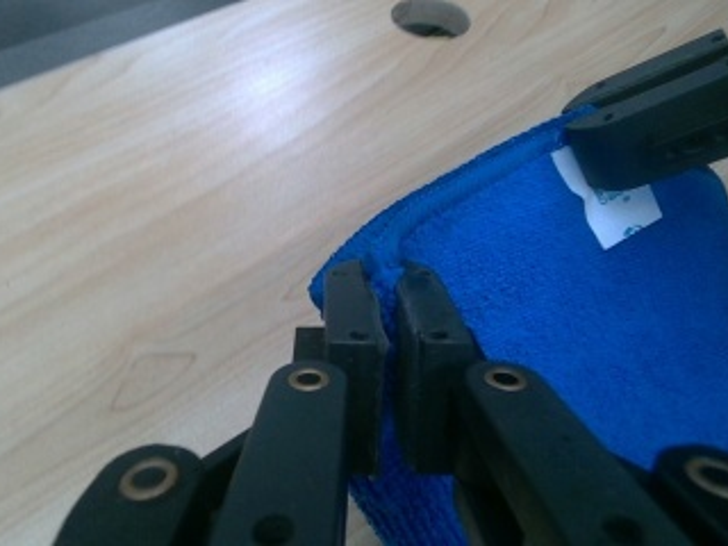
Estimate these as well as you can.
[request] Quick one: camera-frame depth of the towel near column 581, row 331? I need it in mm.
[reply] 144 mm or so.
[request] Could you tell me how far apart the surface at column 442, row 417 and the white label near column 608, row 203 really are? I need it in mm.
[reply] Straight line: 108 mm.
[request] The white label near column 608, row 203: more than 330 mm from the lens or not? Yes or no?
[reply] No
